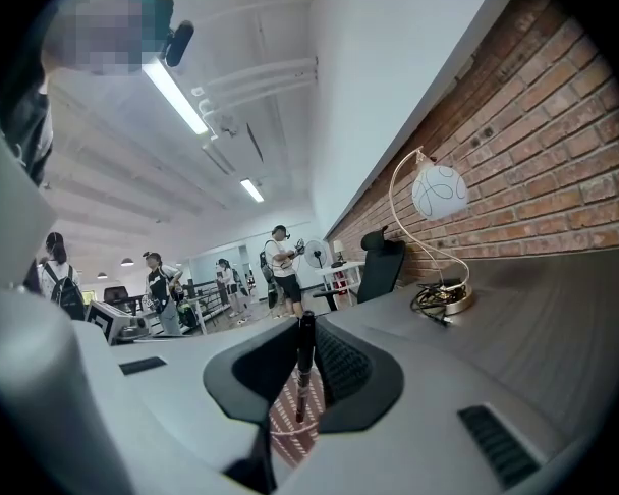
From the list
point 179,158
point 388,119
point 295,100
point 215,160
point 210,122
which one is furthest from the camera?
point 179,158

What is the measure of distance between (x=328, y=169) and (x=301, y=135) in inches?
44.64

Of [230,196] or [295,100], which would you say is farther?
[230,196]

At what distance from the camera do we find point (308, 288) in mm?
4712

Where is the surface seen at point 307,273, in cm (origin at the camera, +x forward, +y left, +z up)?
(474.0, 4.8, -80.7)

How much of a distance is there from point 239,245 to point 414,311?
17.800ft

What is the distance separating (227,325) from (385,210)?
3.549 meters

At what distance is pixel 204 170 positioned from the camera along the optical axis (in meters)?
2.896

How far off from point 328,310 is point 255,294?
10.719 feet

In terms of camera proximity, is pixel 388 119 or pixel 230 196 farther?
pixel 230 196

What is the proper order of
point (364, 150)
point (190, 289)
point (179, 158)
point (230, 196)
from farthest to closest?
point (230, 196) → point (190, 289) → point (179, 158) → point (364, 150)

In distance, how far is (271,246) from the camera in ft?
7.253

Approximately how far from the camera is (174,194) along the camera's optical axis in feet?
11.217

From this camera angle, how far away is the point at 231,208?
5.054 metres

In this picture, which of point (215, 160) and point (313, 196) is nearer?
point (215, 160)

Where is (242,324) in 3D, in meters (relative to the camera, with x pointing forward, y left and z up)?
(2.823, 1.351, -1.569)

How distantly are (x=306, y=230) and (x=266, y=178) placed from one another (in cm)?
201.9

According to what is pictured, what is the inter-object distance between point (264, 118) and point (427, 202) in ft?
9.143

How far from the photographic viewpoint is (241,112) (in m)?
1.741

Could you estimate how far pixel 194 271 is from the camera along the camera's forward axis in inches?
198.62

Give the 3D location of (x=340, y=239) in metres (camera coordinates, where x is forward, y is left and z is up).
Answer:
(2.968, -0.607, 0.148)

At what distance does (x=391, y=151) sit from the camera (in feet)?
2.425

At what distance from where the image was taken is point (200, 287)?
436.1 centimetres
